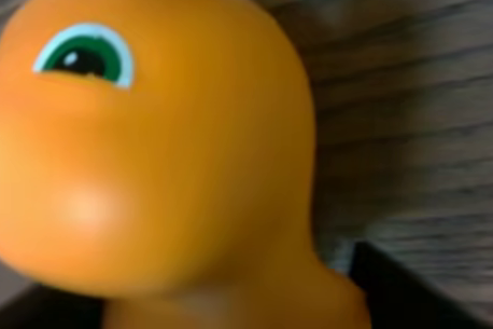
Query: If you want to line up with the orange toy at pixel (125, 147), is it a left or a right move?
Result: left
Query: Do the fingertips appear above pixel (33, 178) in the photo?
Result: no
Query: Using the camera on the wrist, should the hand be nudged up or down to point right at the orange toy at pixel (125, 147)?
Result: up
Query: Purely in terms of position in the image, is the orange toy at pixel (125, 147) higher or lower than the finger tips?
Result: higher
